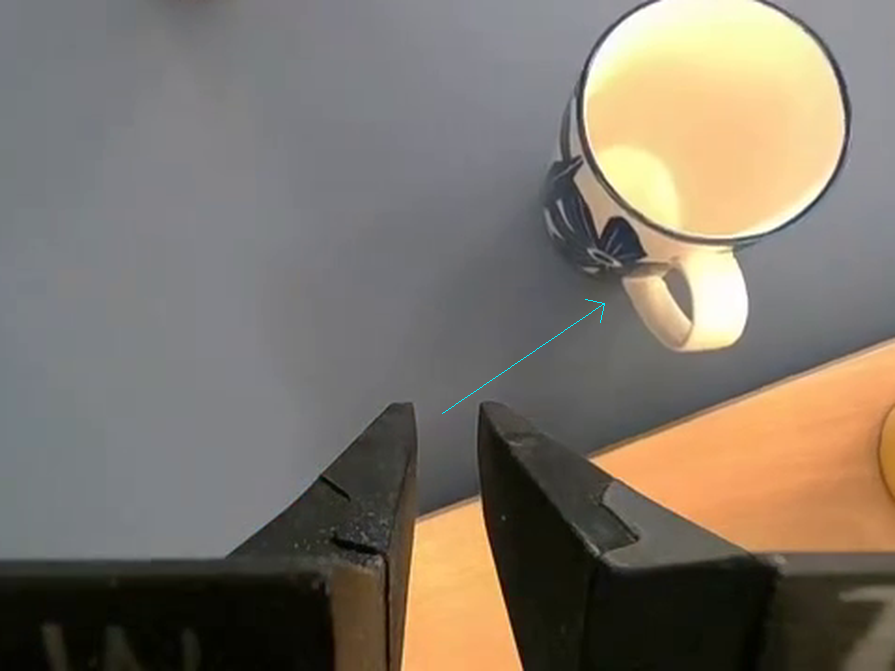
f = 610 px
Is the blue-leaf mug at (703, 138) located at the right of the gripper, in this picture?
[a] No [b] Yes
b
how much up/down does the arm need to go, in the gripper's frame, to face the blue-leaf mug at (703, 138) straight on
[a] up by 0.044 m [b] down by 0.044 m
a
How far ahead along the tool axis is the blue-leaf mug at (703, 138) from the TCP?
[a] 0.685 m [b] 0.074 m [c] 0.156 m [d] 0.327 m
c
